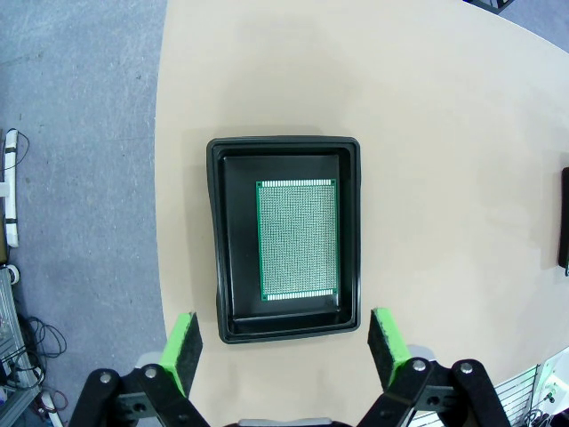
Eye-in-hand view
the surface at (256, 92) distance from viewpoint (centimetres) = 30.0
the surface at (150, 201) depth value (centimetres) = 113.2
the surface at (74, 371) camera range (centimetres) = 112.7
